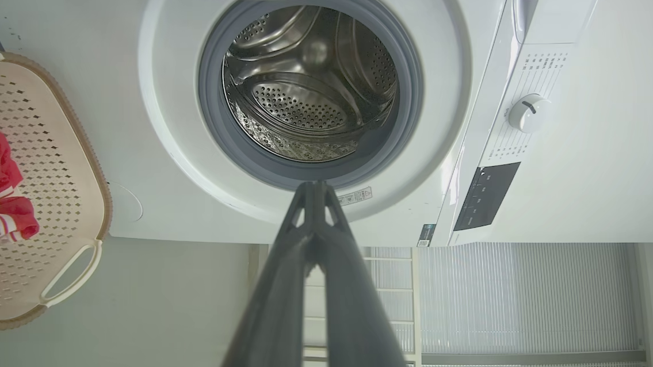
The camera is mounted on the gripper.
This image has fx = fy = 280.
The spot at pixel (183, 193) from the white dial near (526, 113), distance? Answer in millimetres. Number only.
=> 592
Under 200 mm from the camera, the white dial near (526, 113)? True or false?
=> false
Where along the depth axis is the dark panel near (485, 195), counting from the camera? Answer in millimetres. Number only.
=> 534
The spot at pixel (523, 113) vs the spot at pixel (604, 180): is the first one farther from the camera? True or false?
=> false
the depth at the spot at pixel (470, 157)? Answer in millimetres. Number only.
=> 477
At what distance from the camera does the spot at pixel (206, 263) appear? Answer in millimetres. Number only.
=> 1171
